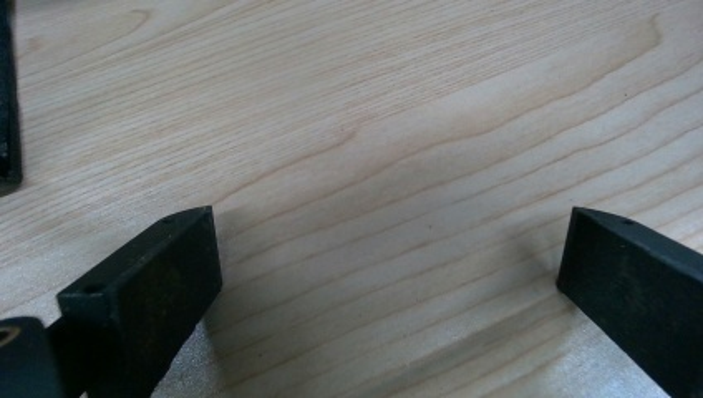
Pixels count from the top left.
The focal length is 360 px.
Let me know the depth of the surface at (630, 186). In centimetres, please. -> Around 14.0 centimetres.
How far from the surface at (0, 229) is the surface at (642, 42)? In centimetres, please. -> Around 27.6 centimetres.
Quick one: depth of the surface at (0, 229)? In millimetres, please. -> Around 133 millimetres.
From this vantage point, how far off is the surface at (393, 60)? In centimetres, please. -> Around 15.9 centimetres.
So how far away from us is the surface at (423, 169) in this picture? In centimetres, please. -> Around 14.3 centimetres.
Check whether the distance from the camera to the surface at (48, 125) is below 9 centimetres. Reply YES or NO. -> NO.
